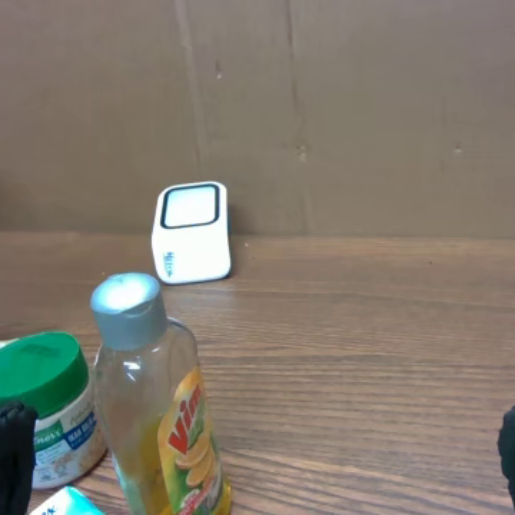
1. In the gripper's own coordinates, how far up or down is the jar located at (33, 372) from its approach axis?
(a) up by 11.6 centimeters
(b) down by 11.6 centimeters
b
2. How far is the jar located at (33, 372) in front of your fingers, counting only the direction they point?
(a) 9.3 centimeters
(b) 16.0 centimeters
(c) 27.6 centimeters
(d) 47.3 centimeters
b
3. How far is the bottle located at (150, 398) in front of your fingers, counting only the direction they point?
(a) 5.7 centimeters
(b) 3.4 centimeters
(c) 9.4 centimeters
c
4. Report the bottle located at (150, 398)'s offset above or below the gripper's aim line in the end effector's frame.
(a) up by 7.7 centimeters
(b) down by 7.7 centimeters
b
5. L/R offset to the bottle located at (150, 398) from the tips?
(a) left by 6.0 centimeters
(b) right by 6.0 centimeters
a
